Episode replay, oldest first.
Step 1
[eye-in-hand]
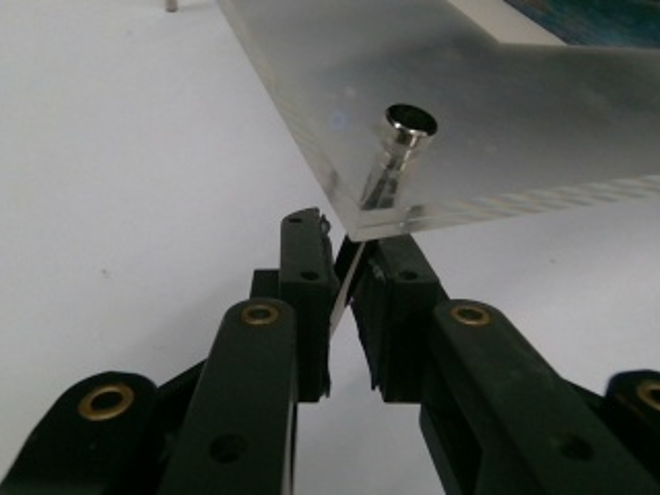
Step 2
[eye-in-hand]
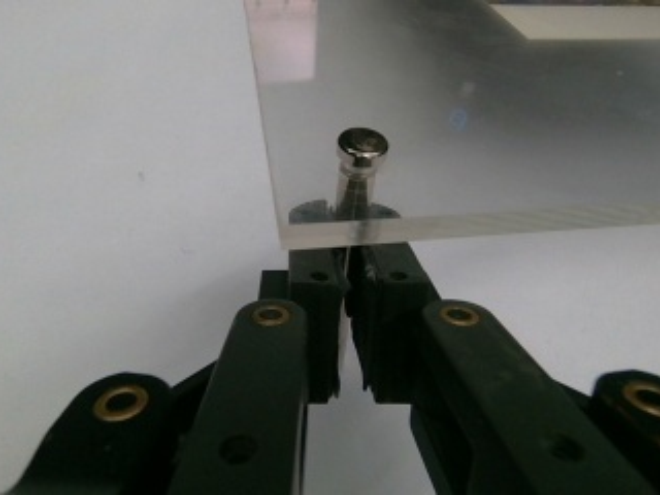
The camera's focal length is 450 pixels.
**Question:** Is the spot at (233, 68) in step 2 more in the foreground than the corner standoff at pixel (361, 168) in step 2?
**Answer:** No

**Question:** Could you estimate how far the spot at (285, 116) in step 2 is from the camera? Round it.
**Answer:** 17 centimetres

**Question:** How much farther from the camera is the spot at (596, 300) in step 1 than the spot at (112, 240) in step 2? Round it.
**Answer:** 4 centimetres

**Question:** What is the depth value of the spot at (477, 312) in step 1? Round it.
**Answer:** 8 centimetres

